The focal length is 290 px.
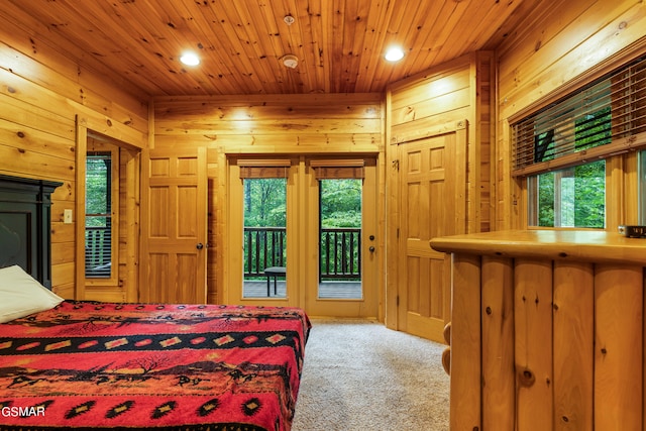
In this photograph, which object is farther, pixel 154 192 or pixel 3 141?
pixel 154 192

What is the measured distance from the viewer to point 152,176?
3.37 m

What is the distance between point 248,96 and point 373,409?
3389 mm

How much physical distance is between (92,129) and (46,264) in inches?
50.9

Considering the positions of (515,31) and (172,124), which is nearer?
(515,31)

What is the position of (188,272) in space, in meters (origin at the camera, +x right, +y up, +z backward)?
(-1.56, -0.65, -3.29)

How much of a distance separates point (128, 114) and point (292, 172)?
191cm

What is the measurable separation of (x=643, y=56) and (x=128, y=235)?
4436 millimetres

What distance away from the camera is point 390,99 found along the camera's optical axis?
3242mm

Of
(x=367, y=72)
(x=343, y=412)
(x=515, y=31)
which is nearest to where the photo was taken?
(x=343, y=412)

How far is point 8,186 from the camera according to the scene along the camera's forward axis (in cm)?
187

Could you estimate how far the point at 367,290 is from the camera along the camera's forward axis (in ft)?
11.6

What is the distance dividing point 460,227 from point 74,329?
291cm

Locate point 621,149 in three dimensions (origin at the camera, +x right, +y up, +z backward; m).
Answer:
(1.53, 0.34, -1.46)

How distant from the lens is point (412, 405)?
6.17 feet

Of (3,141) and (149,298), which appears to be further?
(149,298)

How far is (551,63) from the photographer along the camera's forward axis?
6.50 feet

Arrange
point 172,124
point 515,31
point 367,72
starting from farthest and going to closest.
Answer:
point 172,124
point 367,72
point 515,31

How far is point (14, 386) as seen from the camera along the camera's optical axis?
93cm

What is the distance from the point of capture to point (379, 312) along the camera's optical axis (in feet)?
11.1

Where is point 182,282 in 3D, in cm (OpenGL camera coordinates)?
(-163, -77, -330)

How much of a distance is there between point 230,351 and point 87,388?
18.2 inches

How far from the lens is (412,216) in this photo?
9.98ft
